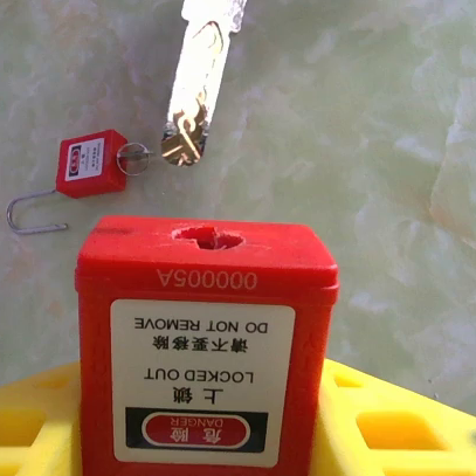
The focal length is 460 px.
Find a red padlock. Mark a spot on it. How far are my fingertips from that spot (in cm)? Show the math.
Where the fingertips would meet: at (195, 356), depth ≈ 9.5 cm
Red padlock: at (205, 315), depth ≈ 6.6 cm
Forward = object depth - fingertip depth = 6.6 - 9.5 = -2.9 cm
Right of the fingertips ≈ 0.1 cm
Down from the fingertips ≈ -1.5 cm
Total distance = √(forward² + right² + down²) = √((-2.9)² + 0.1² + (-1.5)²) = 3.3 cm
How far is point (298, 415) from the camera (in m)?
0.069
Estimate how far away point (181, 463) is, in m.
0.072
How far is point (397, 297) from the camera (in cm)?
22.9
